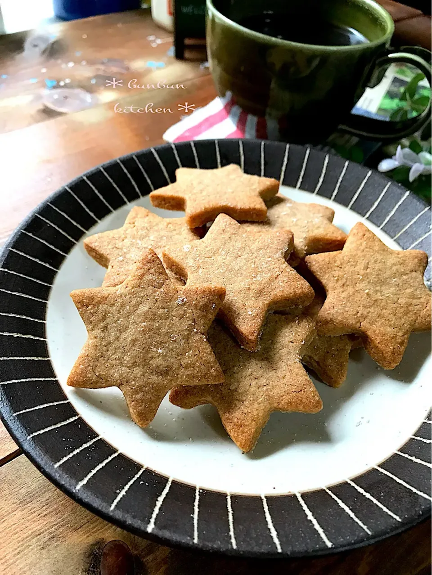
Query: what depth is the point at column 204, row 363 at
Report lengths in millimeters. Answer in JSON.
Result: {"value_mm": 251}
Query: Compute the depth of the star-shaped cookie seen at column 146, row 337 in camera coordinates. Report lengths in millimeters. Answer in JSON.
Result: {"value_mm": 254}
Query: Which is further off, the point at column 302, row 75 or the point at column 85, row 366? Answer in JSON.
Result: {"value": "point at column 302, row 75"}
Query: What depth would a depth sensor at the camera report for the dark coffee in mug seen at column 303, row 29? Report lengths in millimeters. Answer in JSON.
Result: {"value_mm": 350}
